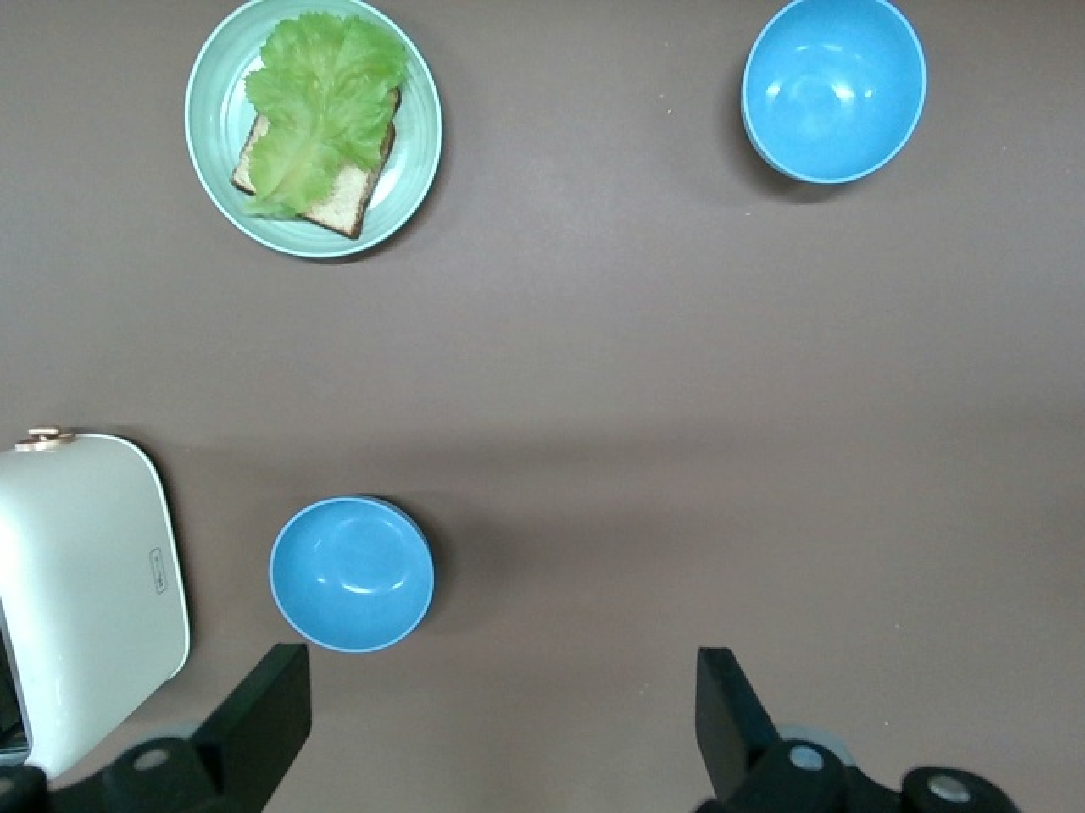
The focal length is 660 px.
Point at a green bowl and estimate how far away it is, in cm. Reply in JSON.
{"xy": [221, 114], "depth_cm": 51.3}
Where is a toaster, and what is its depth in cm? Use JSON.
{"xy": [92, 591], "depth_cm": 47.2}
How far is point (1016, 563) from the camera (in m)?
0.59
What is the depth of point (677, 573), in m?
0.59
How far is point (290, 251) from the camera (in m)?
0.52
